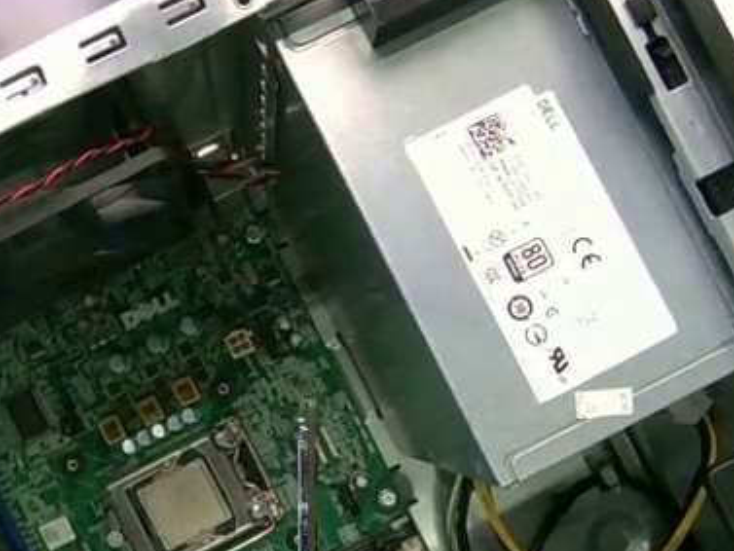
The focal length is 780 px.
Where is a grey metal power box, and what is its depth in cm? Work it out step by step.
Location: (530, 294)
Opposite edges: (403, 37), (603, 437)
Size in the image = √((603 − 403)² + (437 − 37)²) = 447 px
Physical size ≈ 11.9 cm
Distance = focal length × physical size / size in the image = 780 × 11.9 / 447 = 20.8 cm
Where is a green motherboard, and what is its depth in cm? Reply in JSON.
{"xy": [90, 460], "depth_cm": 34.3}
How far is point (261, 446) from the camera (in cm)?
34.4
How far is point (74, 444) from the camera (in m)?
0.34
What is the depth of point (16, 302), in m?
0.27
